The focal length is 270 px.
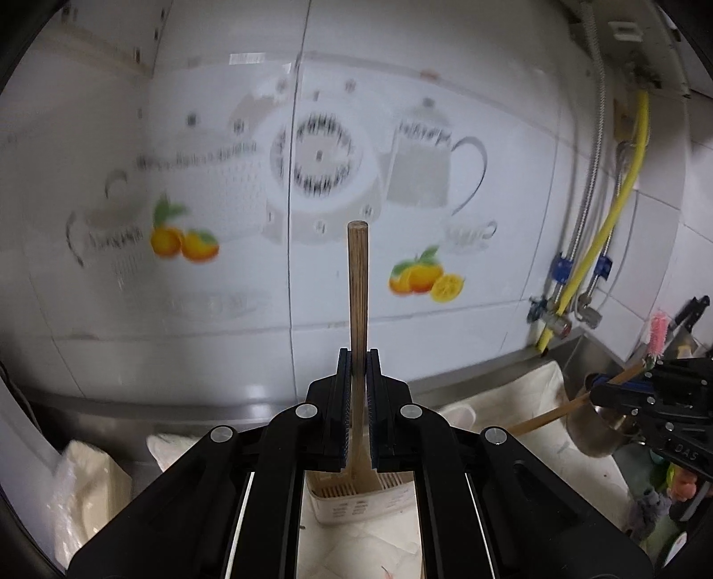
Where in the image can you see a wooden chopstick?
[357,285]

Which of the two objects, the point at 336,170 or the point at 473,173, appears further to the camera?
the point at 473,173

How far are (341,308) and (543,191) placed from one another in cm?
30.3

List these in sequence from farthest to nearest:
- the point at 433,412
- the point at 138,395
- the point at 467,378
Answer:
the point at 467,378 > the point at 138,395 > the point at 433,412

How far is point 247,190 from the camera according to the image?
19.7cm

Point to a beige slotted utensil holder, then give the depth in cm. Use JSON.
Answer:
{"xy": [356, 503], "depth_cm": 20.4}

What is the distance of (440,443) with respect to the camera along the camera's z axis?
0.212 feet

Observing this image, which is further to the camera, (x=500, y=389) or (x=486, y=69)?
(x=500, y=389)

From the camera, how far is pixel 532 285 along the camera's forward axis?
36.7 cm

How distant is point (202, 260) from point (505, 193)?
321 mm

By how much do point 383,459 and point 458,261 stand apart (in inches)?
10.43

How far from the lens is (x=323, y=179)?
0.696 feet

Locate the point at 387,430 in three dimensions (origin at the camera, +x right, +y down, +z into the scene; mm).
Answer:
(8, 42, 74)

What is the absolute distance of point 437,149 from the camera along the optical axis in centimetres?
22.7

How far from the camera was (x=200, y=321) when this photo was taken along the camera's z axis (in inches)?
9.18

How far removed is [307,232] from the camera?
0.753 ft

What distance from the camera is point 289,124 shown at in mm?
182

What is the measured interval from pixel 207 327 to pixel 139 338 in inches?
3.40

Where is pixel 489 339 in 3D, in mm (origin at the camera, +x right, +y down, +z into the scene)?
(200, 80, 388)
